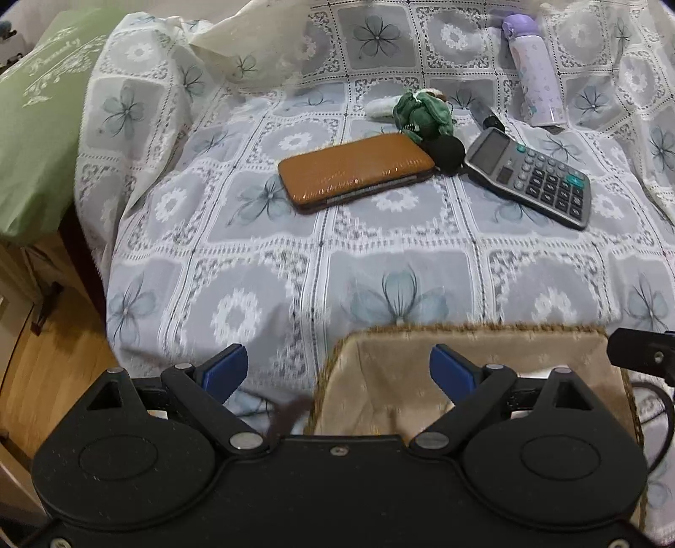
Q: What's the as-the-crow-flies distance from pixel column 334, row 274 to pixel column 538, row 204 in cm?
A: Straight line: 20.7 cm.
Q: Checking: how far is pixel column 538, row 204 from my camera right now in cm?
A: Around 25.1 cm.
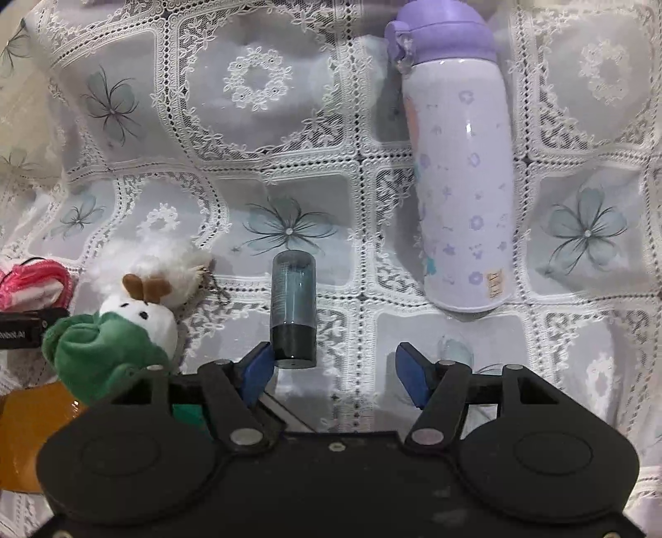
Q: What's the as-the-crow-flies distance from pixel column 311, row 238 to pixel column 553, row 484 in cm?
A: Straight line: 21.9 cm.
Q: Checking: how far is pixel column 122, row 295 from my camera right now in cm?
A: Around 14.9 cm.
